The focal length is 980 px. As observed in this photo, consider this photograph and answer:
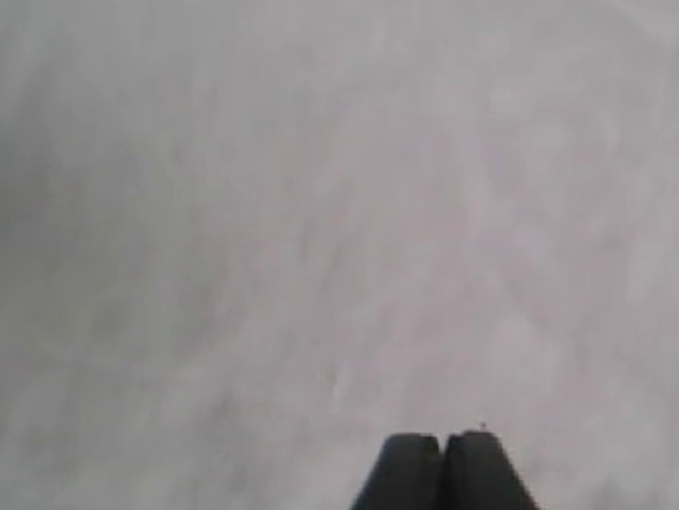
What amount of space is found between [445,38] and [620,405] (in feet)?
0.24

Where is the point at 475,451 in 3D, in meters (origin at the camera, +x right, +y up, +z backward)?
(0.015, -0.022, -0.110)

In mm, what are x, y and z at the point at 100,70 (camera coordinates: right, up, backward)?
(-45, 35, -190)

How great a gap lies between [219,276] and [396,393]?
3.9 centimetres

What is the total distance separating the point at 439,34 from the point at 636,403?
2.94 inches

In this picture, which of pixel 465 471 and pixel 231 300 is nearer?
pixel 465 471

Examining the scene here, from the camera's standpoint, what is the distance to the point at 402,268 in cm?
17.8

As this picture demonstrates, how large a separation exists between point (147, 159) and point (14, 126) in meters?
0.03

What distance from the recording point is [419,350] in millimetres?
177

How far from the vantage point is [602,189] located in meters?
0.17

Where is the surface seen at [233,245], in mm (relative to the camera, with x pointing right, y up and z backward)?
(-20, 2, -185)

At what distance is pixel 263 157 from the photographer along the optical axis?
0.603ft

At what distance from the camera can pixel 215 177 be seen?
0.18m

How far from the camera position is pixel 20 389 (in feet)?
0.63

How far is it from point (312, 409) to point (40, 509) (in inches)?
2.21

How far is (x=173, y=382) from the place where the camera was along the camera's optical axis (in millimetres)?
187

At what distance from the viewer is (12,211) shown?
19.4 cm

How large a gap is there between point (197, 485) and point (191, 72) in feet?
0.25

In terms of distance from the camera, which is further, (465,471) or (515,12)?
(515,12)

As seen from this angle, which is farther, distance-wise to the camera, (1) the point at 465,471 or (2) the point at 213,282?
(2) the point at 213,282

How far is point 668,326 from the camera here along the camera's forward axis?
0.17m
